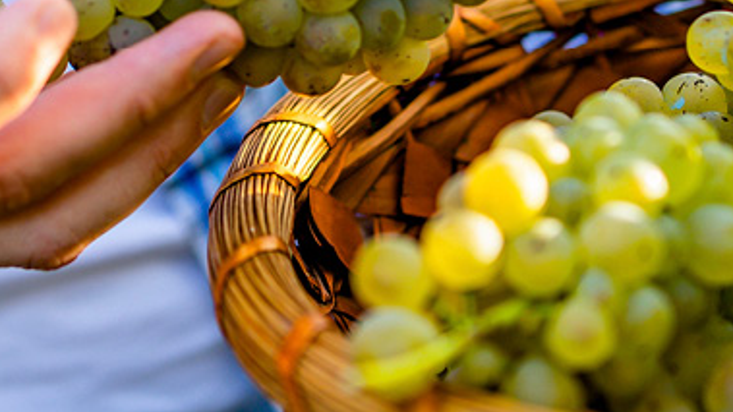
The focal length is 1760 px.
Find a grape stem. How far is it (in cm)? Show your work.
Location: (436, 351)
Edges: (362, 387), (528, 302)
Apparent span = sqrt((528 - 362)^2 + (387 - 302)^2) = 186 px
Actual span: about 3.2 cm
Depth = focal length * actual span / apparent span = 1760 * 3.2 / 186 = 30.3 cm
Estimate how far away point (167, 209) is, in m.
0.505
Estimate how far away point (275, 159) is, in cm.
38.3
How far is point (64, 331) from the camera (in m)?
0.493
